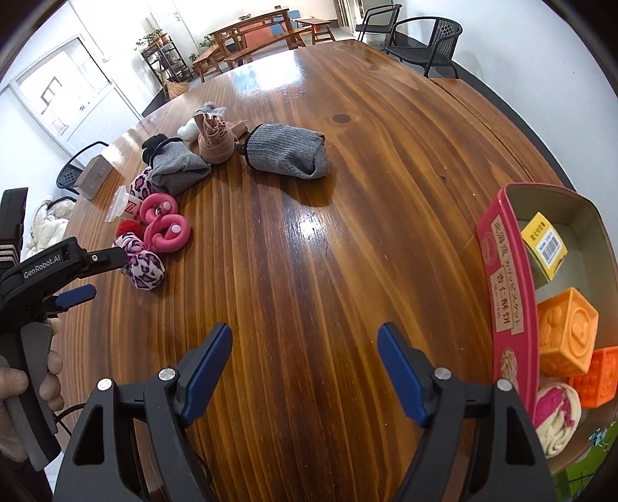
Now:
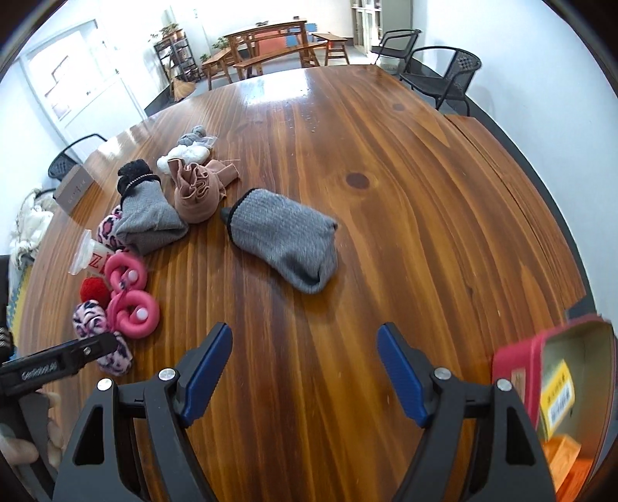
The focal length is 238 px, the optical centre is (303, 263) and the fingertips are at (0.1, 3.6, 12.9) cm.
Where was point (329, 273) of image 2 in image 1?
[322, 168]
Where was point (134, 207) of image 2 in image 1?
[164, 159]
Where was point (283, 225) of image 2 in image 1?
[285, 138]
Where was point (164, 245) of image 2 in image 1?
[191, 184]
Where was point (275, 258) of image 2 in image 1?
[281, 159]
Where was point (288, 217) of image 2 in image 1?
[288, 133]
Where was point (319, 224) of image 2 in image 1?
[310, 134]
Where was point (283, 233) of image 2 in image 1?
[285, 142]
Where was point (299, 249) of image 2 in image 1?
[298, 148]
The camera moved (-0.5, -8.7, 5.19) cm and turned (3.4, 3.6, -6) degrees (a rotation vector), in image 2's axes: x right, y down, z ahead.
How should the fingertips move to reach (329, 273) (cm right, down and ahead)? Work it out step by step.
Match in image 1: (322, 168)
Lens distortion: too large to triangulate
Depth ≈ 16.9 cm
Right of the camera = (x - centre x) × depth / focal length = (329 - 303) × 16.9 / 238 = 1.8 cm
Down from the camera = (y - centre y) × depth / focal length = (273 - 263) × 16.9 / 238 = 0.7 cm
From the fingertips = (right, down, depth) - fingertips = (1.8, 0.7, 16.9) - (0.1, 3.6, 12.9) = (1.7, -2.9, 4.0) cm
Between the fingers? no
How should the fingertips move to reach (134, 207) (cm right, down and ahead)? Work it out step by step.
Match in image 1: (164, 159)
Lens distortion: too large to triangulate
Depth ≈ 20.7 cm
Right of the camera ≈ -18.5 cm
Down from the camera ≈ -6.1 cm
From the fingertips = (right, down, depth) - fingertips = (-18.5, -6.1, 20.7) - (0.1, 3.6, 12.9) = (-18.6, -9.7, 7.8) cm
Between the fingers? no
